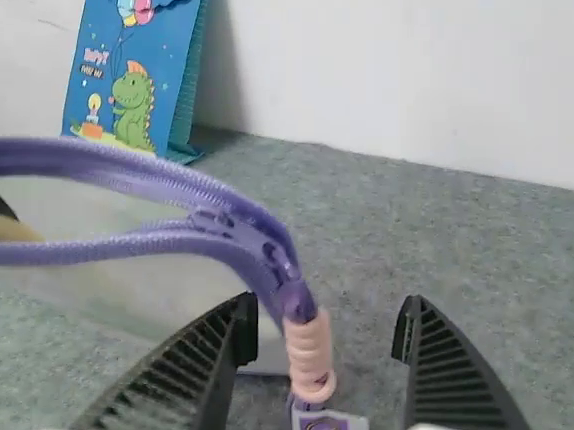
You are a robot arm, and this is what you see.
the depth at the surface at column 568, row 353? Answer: 284 millimetres
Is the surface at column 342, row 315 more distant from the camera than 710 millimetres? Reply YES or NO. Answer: NO
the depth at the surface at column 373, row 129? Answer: 488 millimetres
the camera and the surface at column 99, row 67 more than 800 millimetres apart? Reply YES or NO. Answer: NO
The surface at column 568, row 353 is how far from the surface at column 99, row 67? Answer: 517 millimetres
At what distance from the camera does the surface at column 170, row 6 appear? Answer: 469 millimetres
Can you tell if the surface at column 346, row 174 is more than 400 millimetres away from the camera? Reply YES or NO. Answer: YES
